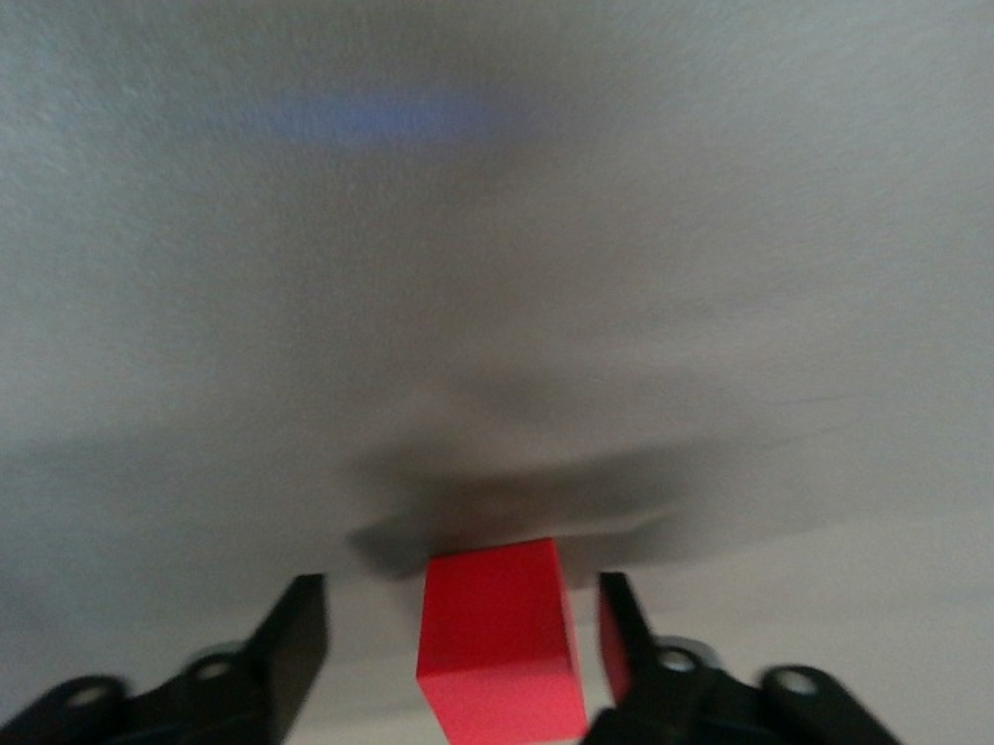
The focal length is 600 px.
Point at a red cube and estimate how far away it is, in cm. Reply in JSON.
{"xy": [499, 666], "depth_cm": 13.7}
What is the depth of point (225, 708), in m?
0.097
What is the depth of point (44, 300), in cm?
11.9
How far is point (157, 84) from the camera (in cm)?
9.8
